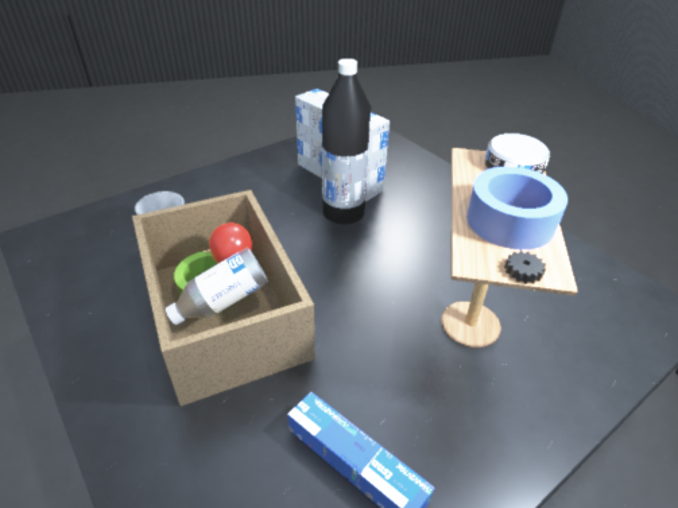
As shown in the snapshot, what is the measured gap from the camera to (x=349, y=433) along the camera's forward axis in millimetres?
622

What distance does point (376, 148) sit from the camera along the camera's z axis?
3.284 feet

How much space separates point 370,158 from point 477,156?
0.965 ft

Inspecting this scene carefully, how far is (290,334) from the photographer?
2.278ft

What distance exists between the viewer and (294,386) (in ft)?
2.356

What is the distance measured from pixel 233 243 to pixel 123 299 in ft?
0.741

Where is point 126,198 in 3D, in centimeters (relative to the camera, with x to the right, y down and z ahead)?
(-45.3, -11.8, 106.0)

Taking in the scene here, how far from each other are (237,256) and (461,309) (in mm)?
374

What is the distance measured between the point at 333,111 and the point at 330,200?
0.186m

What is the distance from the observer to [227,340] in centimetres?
64.8

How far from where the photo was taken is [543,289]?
543 mm

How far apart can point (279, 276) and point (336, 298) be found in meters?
0.117

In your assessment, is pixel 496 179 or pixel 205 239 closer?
pixel 496 179

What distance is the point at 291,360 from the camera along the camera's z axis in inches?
28.82

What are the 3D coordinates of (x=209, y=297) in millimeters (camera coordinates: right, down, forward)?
(-188, 62, 723)

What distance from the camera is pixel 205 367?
2.173 ft

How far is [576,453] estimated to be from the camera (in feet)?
2.126

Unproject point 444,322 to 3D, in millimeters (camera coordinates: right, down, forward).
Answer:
(169, 110, 802)
